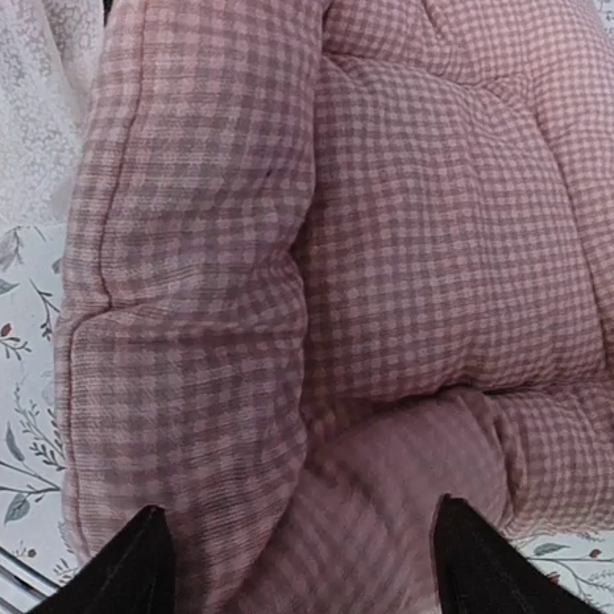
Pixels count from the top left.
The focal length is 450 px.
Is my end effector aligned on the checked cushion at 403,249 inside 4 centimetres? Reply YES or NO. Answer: NO
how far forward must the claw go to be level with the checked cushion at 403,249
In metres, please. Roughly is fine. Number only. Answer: 0.10
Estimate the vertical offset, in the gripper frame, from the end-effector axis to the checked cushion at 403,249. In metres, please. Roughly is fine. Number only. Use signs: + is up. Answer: 0.03
